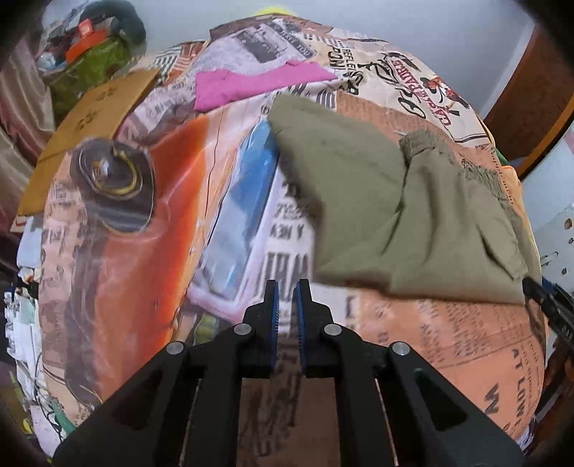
| farthest of the spot at pixel x=389, y=202 and the spot at pixel x=168, y=393 | spot at pixel x=389, y=202 |
| lens-to-spot at pixel x=343, y=134 distance (cm) | 18.6 |
| the spot at pixel x=389, y=325 range from camera (cm) | 10.4 |
